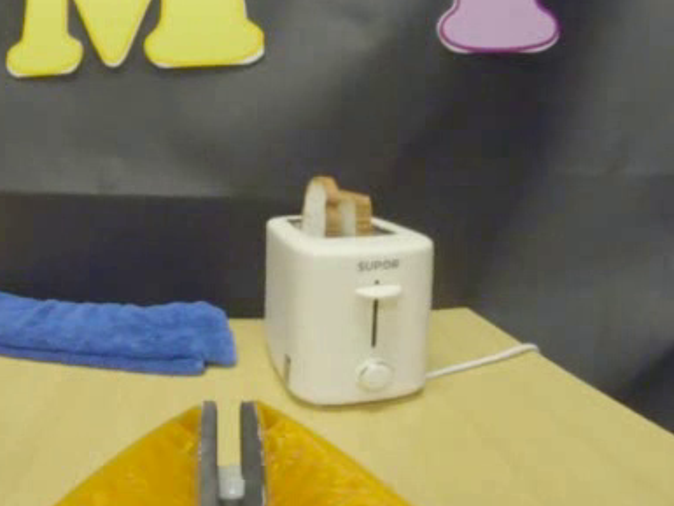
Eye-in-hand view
Query: How far away does the spot at (622, 410) sit from the point where this was shot? Answer in a sentence.
Result: The spot at (622, 410) appears at a camera distance of 0.434m.
Query: Given the spot at (356, 76) and the spot at (627, 459), return the one closer to the camera. Answer in a sentence.
Result: The nearer to the camera, of the spot at (356, 76) and the spot at (627, 459), is the spot at (627, 459).
Query: Depth-wise, which is further back, the spot at (559, 258) or the spot at (287, 321)? Answer in a sentence.
Result: Comparing how far the spot at (559, 258) and the spot at (287, 321) are from the camera, the farther is the spot at (559, 258).
Query: In this picture, how far from the camera is the spot at (358, 424)? Answer in a sentence.
Result: The spot at (358, 424) appears at a camera distance of 0.458m.
Query: Please report the distance between the lens and the spot at (30, 456). Answer in a sentence.
Result: The camera sees the spot at (30, 456) at a depth of 0.361m.
Query: The spot at (622, 410) and the spot at (287, 321): distance? Answer in a sentence.
Result: The spot at (622, 410) and the spot at (287, 321) sit about 0.322m from each other.
Query: Kindly provide the distance between the spot at (627, 459) and the spot at (559, 258). Answer in a sentence.
Result: The distance separating the spot at (627, 459) and the spot at (559, 258) is roughly 0.364m.
Query: How far are the spot at (356, 76) and the spot at (358, 424) from each other? Answer in a sentence.
Result: The vector from the spot at (356, 76) to the spot at (358, 424) has a length of 0.438m.
